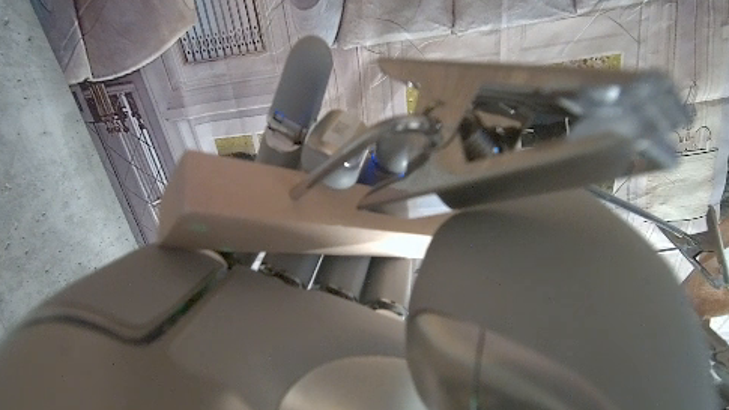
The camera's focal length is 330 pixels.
Estimate the camera's range to the point at (608,56).
A. 25.3 cm
B. 55.8 cm
C. 37.6 cm
D. 17.1 cm
Answer: B
how far the point at (259,5) from the point at (227,54)
A. 5.4 cm
B. 9.0 cm
C. 3.3 cm
Answer: B
How far into the scene is the point at (227,54), counting from the camera?
A. 55.4 cm
B. 125.9 cm
C. 83.5 cm
Answer: A
Tell me the distance from the camera to the point at (20,242).
A. 84.0 cm
B. 51.2 cm
Answer: B
I'd like the distance from the camera to the point at (259,5).
A. 52.9 cm
B. 79.6 cm
Answer: A
Estimate the camera's range to the point at (552,44).
A. 29.1 cm
B. 55.9 cm
Answer: B
